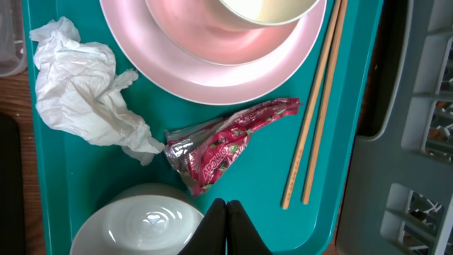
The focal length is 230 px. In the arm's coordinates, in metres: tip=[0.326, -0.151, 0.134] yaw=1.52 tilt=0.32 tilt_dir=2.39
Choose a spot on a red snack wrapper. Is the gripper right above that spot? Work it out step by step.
Red snack wrapper: pixel (207, 145)
Where the gripper would land: (201, 147)
Offset right in the picture ≈ 0.006 m
Offset up in the picture ≈ -0.001 m
Picture right, in the arm's axes = (cos(yaw), sin(yaw)) = (cos(1.52), sin(1.52)) = (0.051, 0.999)
Picture up, in the arm's axes = (-sin(yaw), cos(yaw)) = (-0.999, 0.051)
Move = offset right × picture right + offset up × picture up = 0.006 × (0.051, 0.999) + (-0.001) × (-0.999, 0.051) = (0.001, 0.006) m
New position = tip + move = (0.326, -0.151) + (0.001, 0.006) = (0.327, -0.145) m
Distance to move = √(0.001² + 0.006²) = 0.006 m
Lined up (within 0.02 m)? 0.006 < 0.02, so yes
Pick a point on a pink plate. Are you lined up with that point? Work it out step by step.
Pink plate: pixel (222, 47)
Where the gripper would land: (201, 147)
Offset right in the picture ≈ 0.023 m
Offset up in the picture ≈ 0.080 m
Picture right, in the arm's axes = (cos(yaw), sin(yaw)) = (cos(1.52), sin(1.52)) = (0.051, 0.999)
Picture up, in the arm's axes = (-sin(yaw), cos(yaw)) = (-0.999, 0.051)
Move = offset right × picture right + offset up × picture up = 0.023 × (0.051, 0.999) + 0.080 × (-0.999, 0.051) = (-0.079, 0.027) m
New position = tip + move = (0.326, -0.151) + (-0.079, 0.027) = (0.247, -0.124) m
Distance to move = √((-0.079)² + 0.027²) = 0.083 m
Lined up (within 0.02 m)? 0.083 ≥ 0.02, so no
